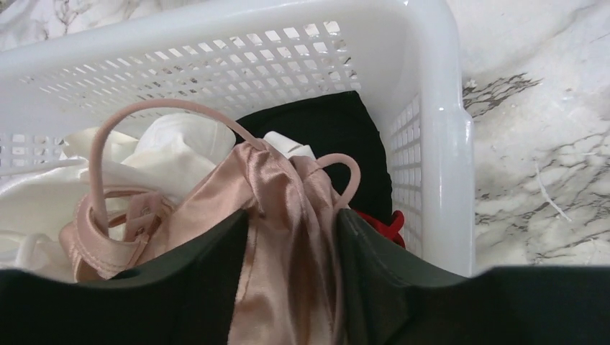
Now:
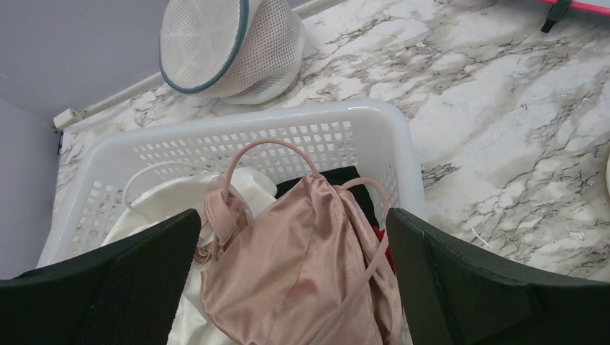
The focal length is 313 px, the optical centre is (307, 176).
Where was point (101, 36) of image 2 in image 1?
out of view
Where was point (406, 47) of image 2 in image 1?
out of view
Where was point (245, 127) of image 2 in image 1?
[158, 42]
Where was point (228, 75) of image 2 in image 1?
out of view
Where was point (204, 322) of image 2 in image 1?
out of view
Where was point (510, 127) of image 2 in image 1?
out of view
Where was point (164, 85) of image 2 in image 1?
out of view
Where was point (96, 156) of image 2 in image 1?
out of view
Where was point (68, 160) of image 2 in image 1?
out of view
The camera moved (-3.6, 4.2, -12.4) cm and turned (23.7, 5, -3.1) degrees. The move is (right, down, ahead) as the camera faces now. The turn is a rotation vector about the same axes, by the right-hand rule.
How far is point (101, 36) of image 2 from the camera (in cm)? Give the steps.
Same point in image 1: out of view, so can't triangulate
Estimated depth ≈ 47.3 cm
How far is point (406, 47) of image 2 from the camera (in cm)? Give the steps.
Same point in image 1: out of view, so can't triangulate
Estimated depth ≈ 42.0 cm
